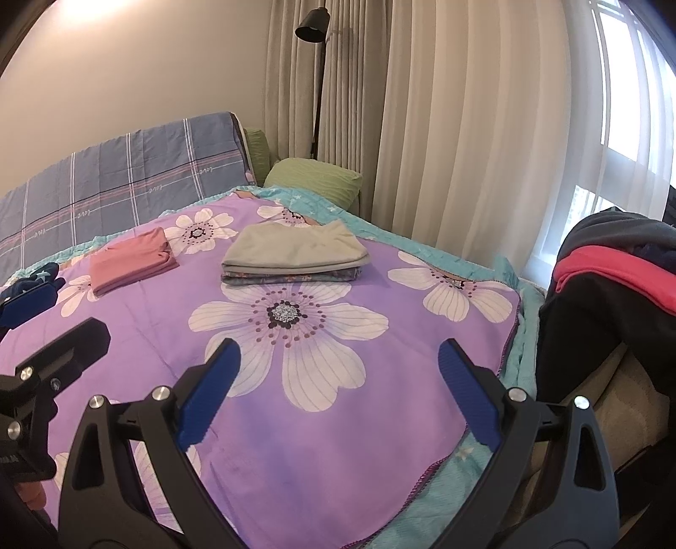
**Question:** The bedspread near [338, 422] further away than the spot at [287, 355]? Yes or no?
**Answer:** no

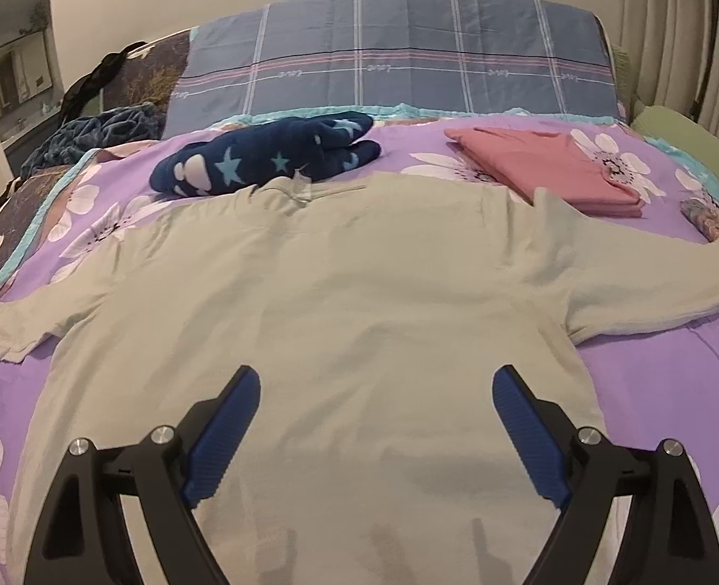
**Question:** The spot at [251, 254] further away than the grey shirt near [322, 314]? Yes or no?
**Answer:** yes

